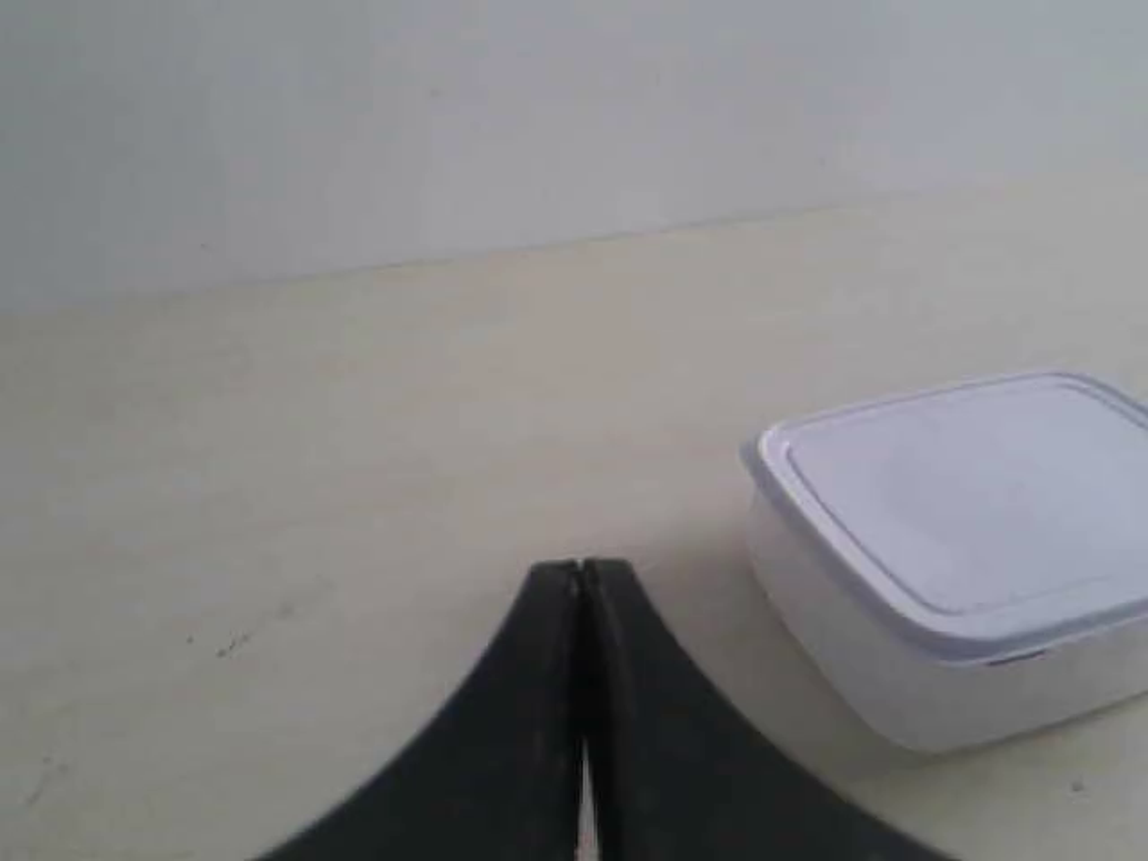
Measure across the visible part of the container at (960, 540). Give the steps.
Real size ≈ 15.0 cm
Opposite edges: (934, 388), (990, 742)
Size in pixels = √((990 − 934)² + (742 − 388)²) = 358 px
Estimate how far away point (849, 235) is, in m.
0.731
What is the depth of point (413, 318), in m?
0.612
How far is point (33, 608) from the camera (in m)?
0.380
